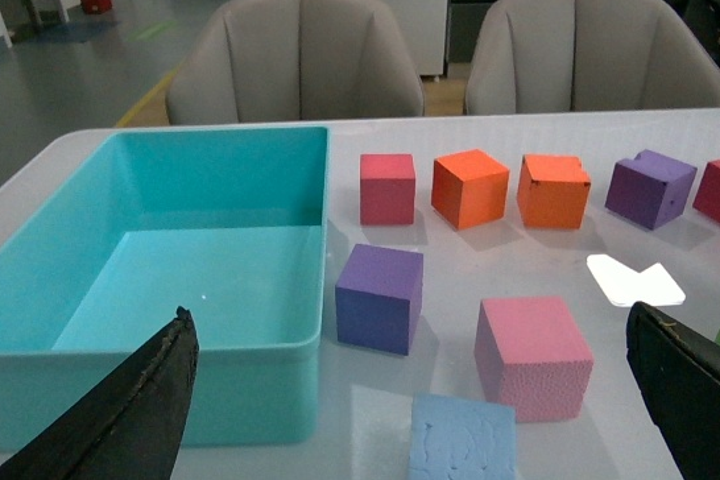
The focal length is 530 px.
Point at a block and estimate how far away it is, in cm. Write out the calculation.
Pixel: (532, 351)
Opposite edges: (534, 297), (534, 421)
Size in pixels = 421 − 297 = 124 px
Physical size ≈ 8.5 cm
Depth = focal length × physical size / size in pixels = 530 × 8.5 / 124 = 36.3 cm
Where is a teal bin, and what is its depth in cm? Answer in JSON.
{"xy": [205, 222], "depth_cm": 60.1}
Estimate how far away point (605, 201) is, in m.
0.60
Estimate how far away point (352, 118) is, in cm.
103.8
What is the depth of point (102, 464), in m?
0.07
